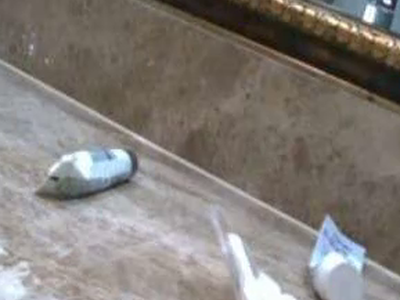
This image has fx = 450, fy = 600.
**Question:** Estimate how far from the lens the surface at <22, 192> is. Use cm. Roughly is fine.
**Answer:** 34

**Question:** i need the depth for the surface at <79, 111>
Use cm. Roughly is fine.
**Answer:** 60

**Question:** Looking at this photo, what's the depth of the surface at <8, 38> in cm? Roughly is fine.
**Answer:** 67

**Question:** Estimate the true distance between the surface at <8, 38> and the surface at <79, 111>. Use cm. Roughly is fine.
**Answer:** 16

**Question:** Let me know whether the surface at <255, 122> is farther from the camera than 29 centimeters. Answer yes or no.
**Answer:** yes

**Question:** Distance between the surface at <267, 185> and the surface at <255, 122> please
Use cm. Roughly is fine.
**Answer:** 6

